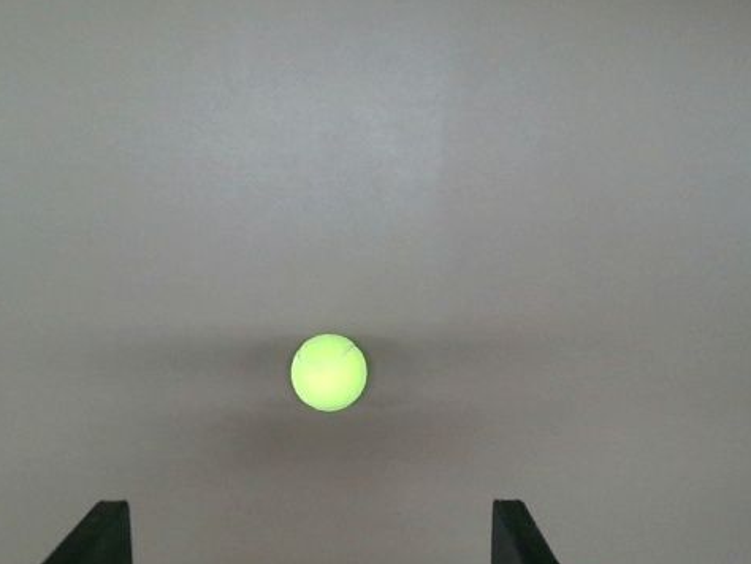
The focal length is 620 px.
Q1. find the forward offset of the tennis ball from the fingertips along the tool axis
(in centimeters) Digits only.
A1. 33.3

